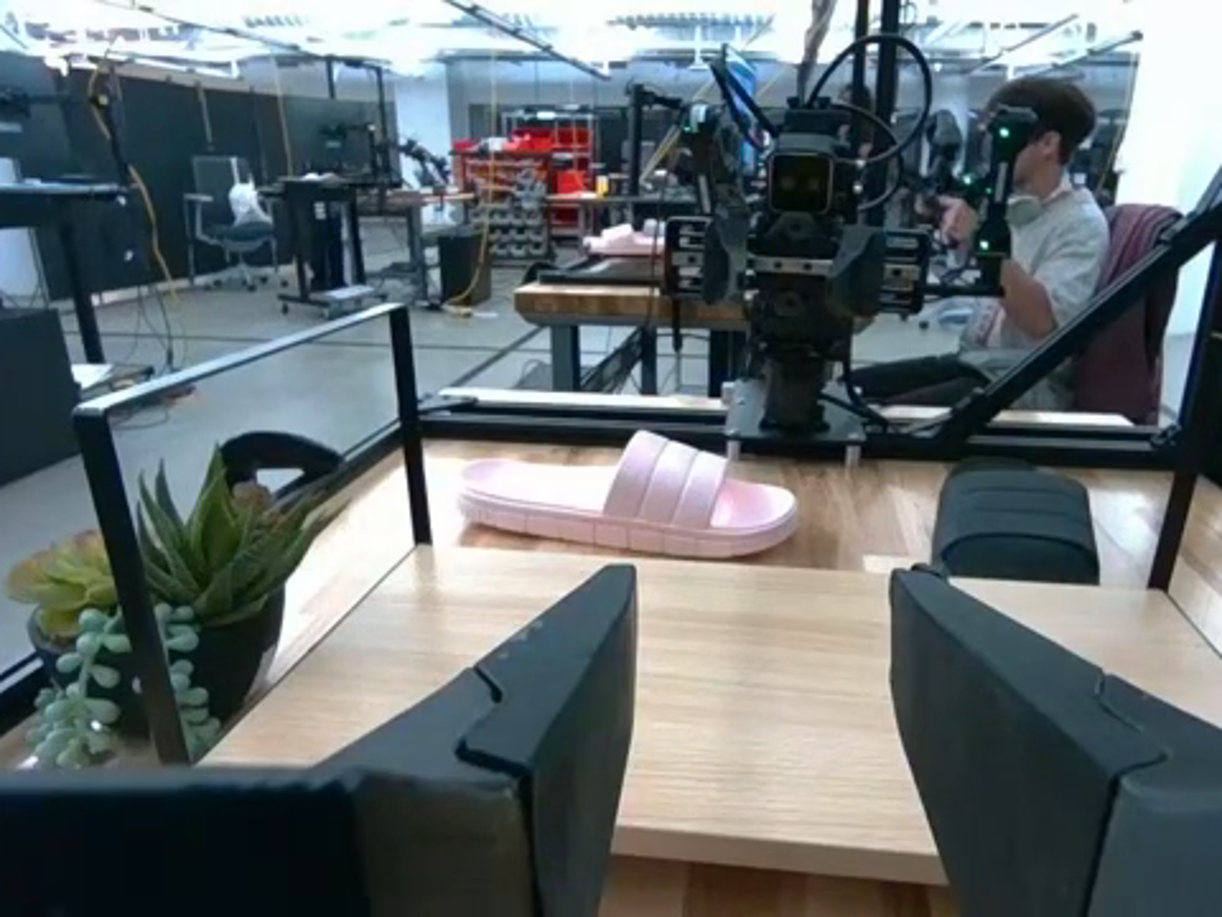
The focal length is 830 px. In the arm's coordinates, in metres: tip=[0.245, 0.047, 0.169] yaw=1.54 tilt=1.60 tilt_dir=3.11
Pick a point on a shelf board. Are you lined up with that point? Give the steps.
Shelf board: at (747, 689)
Where the gripper would land if lowered vertically: below the picture
Error right in the picture ≈ 0.009 m
Error up in the picture ≈ 0.203 m
Picture right, in the arm's axes = (cos(yaw), sin(yaw)) = (cos(1.54), sin(1.54)) = (0.031, 1.000)
Picture up, in the arm's axes = (-sin(yaw), cos(yaw)) = (-1.000, 0.031)
Move = error right · picture right + error up · picture up = 0.009 · (0.031, 1.000) + 0.203 · (-1.000, 0.031) = (-0.203, 0.015) m
Target = tip + move = (0.245, 0.047) + (-0.203, 0.015) = (0.042, 0.062) m
Distance to move = √((-0.203)² + 0.015²) = 0.204 m
Lined up (within 0.02 m)? 0.204 ≥ 0.02, so no
